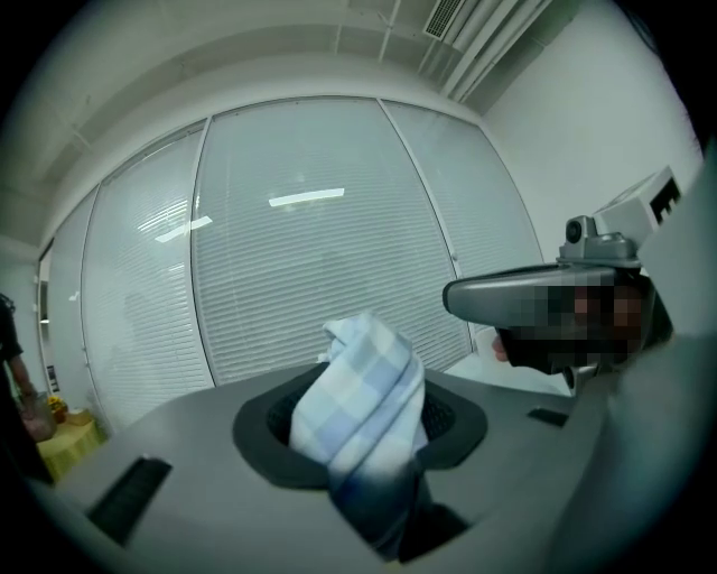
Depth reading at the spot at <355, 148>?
701 mm from the camera.
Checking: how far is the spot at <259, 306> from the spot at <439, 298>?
About 712 mm apart.
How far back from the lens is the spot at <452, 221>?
Estimated at 758 mm.
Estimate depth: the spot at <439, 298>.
It's about 685 mm away.
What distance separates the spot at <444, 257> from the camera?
719 mm from the camera.
